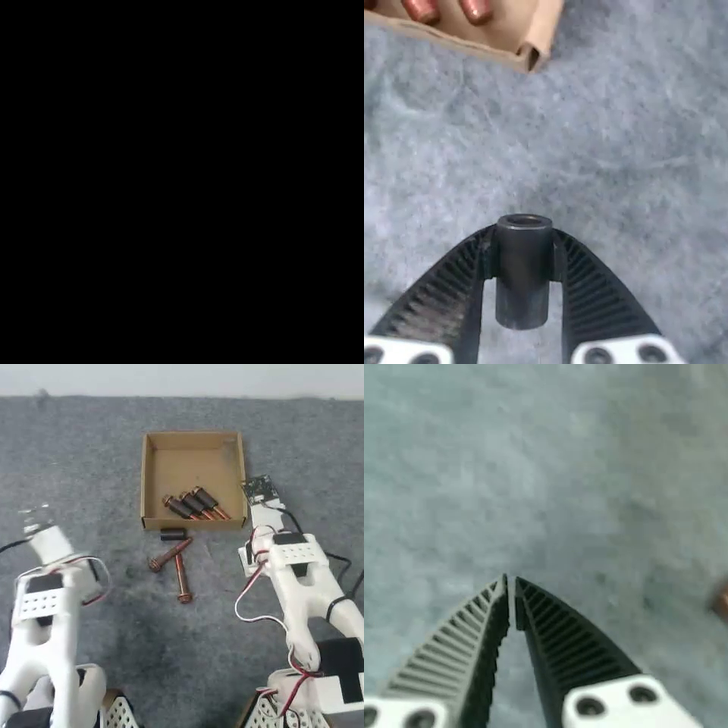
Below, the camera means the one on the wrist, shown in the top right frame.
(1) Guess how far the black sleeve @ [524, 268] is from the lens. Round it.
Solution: 11 centimetres
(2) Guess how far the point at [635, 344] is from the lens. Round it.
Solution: 7 centimetres
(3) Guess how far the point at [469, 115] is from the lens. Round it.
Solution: 12 centimetres
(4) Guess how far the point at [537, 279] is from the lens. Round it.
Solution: 11 centimetres
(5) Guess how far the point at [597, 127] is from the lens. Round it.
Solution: 13 centimetres
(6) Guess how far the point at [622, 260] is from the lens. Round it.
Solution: 14 centimetres
